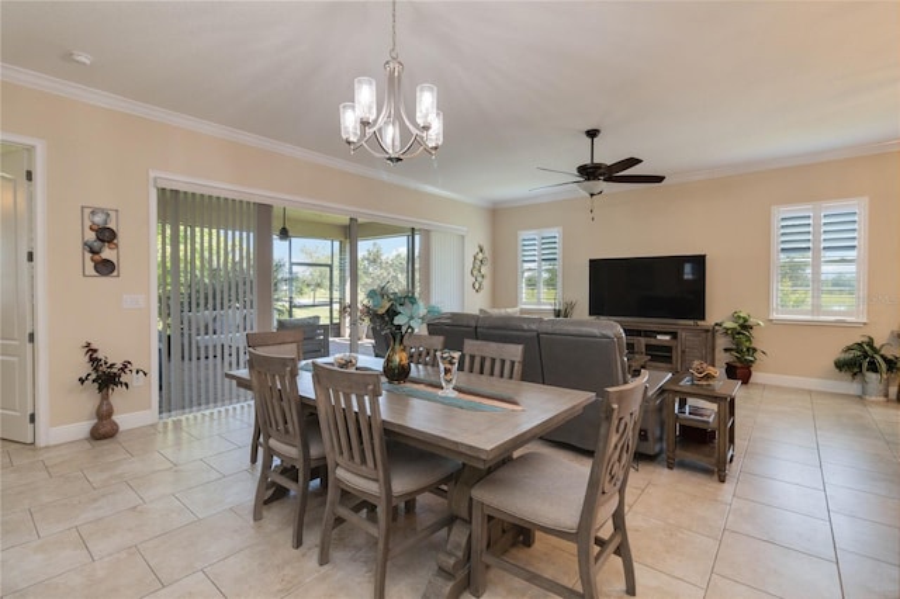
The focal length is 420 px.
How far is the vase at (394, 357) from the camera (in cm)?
248.0
